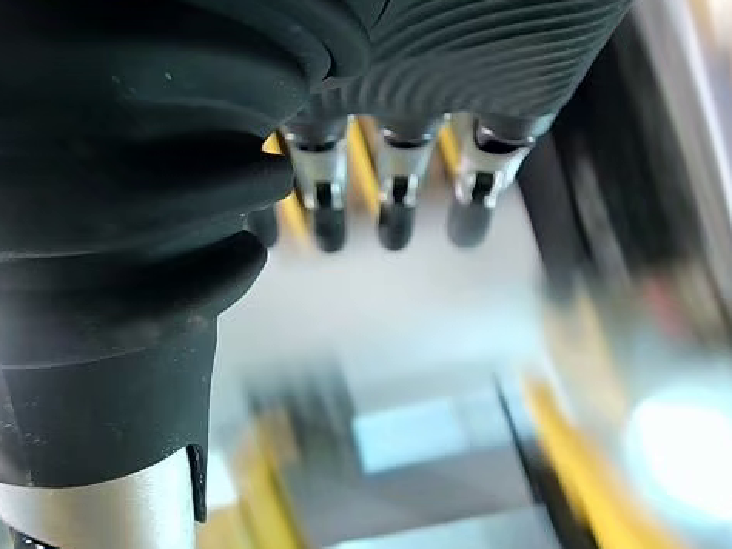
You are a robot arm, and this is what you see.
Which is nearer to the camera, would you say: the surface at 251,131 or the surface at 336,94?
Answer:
the surface at 251,131
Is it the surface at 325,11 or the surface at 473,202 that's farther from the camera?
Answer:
the surface at 473,202
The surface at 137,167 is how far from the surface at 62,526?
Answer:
6.2 centimeters
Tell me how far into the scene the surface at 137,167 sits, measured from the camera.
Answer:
5.0 centimeters
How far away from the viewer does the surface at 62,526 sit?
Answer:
7.1 centimeters
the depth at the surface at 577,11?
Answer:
7.7 centimeters
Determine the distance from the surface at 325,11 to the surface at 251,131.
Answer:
1.8 centimeters
